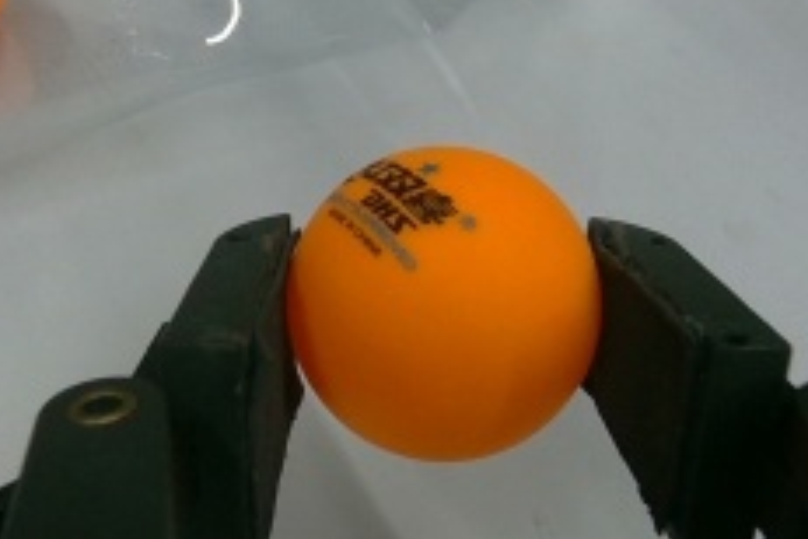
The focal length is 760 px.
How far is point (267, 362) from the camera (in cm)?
7.4
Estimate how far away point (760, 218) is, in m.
0.202
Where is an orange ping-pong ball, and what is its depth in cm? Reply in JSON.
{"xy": [442, 288], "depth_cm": 7.0}
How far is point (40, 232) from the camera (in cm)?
16.4
